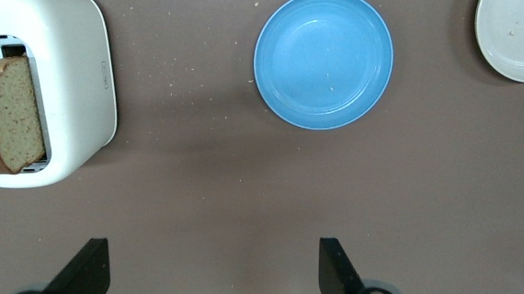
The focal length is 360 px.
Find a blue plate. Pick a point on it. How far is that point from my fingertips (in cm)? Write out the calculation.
Where the fingertips would meet: at (215, 245), depth ≈ 16.4 cm
Blue plate: at (324, 49), depth ≈ 51.8 cm
Ahead = object depth - fingertip depth = 51.8 - 16.4 = 35.4 cm
Right of the fingertips ≈ 13.5 cm
Down from the fingertips ≈ -15.2 cm
Total distance = sqrt(ahead^2 + right^2 + down^2) = sqrt(35.4^2 + 13.5^2 + (-15.2)^2) = 40.8 cm
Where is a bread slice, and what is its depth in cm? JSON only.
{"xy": [1, 106], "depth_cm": 32.7}
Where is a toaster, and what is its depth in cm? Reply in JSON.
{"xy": [46, 23], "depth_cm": 36.1}
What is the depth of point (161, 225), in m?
0.595
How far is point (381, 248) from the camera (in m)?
0.611
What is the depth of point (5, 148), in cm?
33.2
